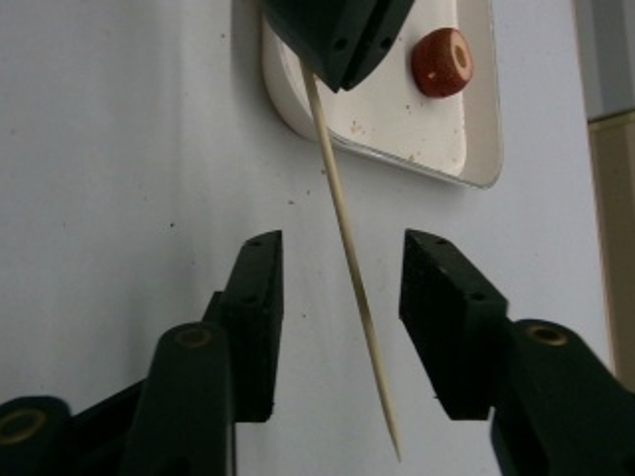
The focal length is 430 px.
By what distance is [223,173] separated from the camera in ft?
0.436

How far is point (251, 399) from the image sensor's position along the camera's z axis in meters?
0.069

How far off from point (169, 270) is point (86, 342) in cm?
2.7

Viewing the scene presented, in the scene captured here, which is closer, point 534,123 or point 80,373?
point 80,373

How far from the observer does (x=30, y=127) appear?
0.098 metres

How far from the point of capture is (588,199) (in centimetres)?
38.9

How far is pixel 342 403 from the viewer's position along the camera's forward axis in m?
0.156

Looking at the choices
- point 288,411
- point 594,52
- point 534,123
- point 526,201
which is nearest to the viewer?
point 288,411

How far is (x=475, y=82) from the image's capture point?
0.784ft

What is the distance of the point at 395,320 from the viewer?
18.3cm

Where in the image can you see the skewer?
[344, 229]

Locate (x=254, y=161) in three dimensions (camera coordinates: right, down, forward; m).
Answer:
(-0.021, -0.025, 0.142)

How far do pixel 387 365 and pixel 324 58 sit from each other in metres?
0.131

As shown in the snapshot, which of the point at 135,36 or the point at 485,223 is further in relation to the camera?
the point at 485,223

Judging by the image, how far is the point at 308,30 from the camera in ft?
0.256

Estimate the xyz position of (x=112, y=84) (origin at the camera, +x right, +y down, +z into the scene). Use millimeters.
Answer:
(-54, -41, 112)

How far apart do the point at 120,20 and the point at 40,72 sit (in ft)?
0.090
